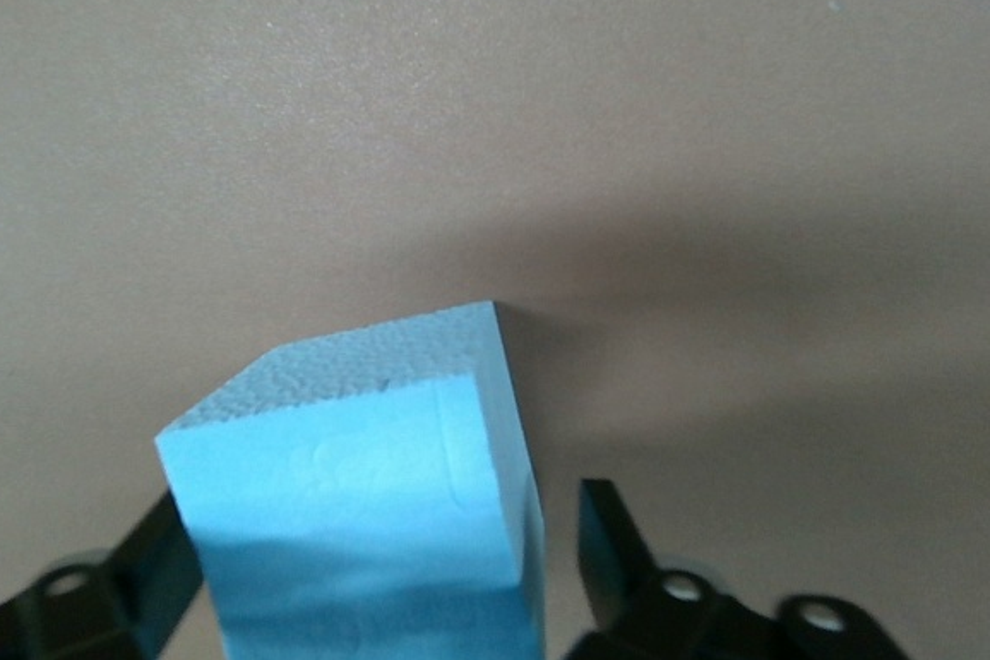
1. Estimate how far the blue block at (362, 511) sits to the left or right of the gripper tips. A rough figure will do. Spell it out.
Left by four millimetres.
